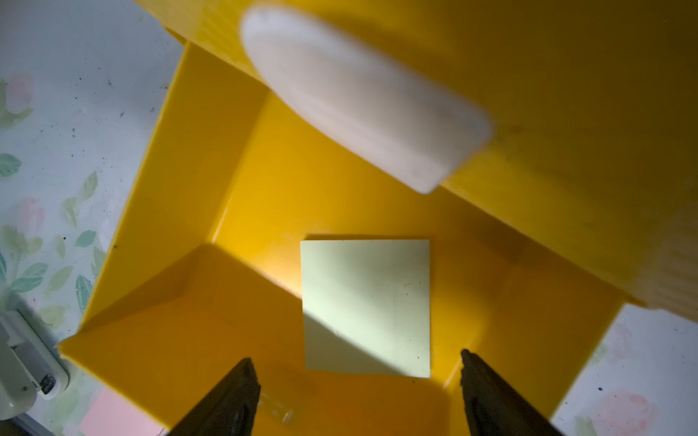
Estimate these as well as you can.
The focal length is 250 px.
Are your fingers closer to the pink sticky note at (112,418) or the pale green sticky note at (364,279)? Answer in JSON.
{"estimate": "pale green sticky note"}
